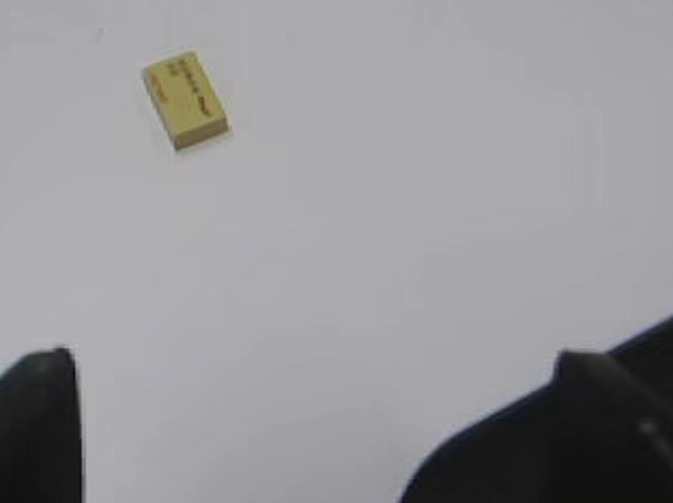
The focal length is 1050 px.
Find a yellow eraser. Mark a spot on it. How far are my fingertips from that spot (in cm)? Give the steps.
Where the fingertips would meet: at (305, 423), depth ≈ 12.0 cm
Yellow eraser: at (179, 84), depth ≈ 38.5 cm
Ahead = object depth - fingertip depth = 38.5 - 12.0 = 26.5 cm
Right of the fingertips ≈ -4.1 cm
Down from the fingertips ≈ -5.4 cm
Distance = √(ahead² + right² + down²) = √(26.5² + (-4.1)² + (-5.4)²) = 27.4 cm
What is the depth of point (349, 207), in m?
0.376
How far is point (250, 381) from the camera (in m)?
0.344
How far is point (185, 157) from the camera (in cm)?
38.4
